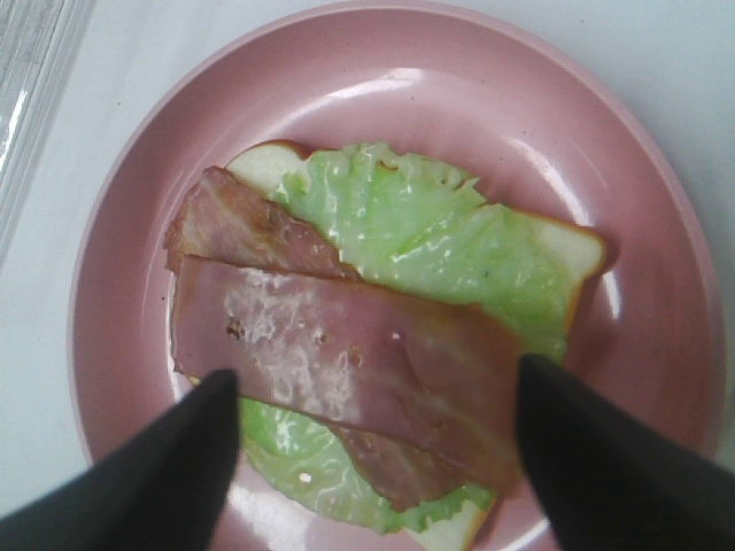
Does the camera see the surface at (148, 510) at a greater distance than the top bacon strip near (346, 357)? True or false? false
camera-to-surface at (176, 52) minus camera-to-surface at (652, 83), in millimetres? Measured from the camera, the surface at (176, 52) sits behind the surface at (652, 83) by 61 mm.
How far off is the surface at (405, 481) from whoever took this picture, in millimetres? Along the camera's viewing axis, the surface at (405, 481) is 166 mm out.
